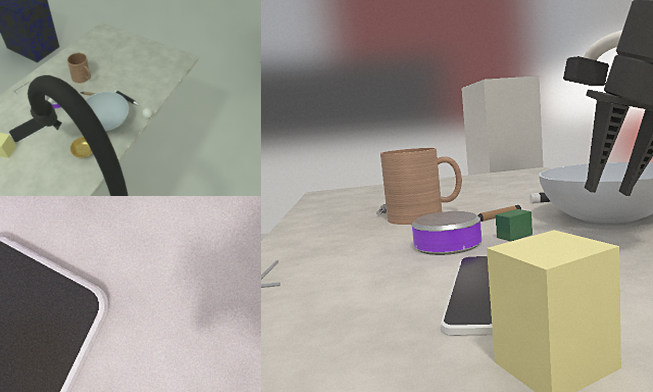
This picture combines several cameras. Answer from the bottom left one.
**Camera-to-phone at pixel (0, 365) range, in cm? No need to be exact. Just the number.**
20

**Quick one: depth of the spot at pixel (30, 319), in cm? No need to be exact. Just the number.**
20

**Camera-to-spot at pixel (236, 242) range, in cm? No need to be exact. Just the number.**
17

